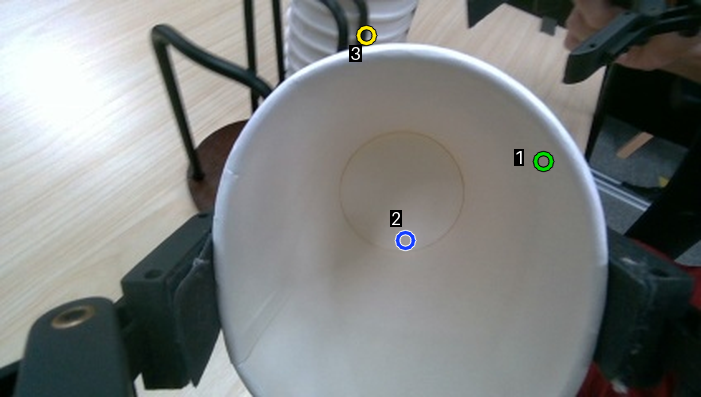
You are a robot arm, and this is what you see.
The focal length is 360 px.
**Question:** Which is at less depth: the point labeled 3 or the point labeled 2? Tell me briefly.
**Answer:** The point labeled 2, I think.

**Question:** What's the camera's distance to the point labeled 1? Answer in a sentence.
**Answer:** I'd say 7.2 centimeters.

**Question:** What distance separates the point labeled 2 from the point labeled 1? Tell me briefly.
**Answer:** Around 6.4 centimeters, point to point.

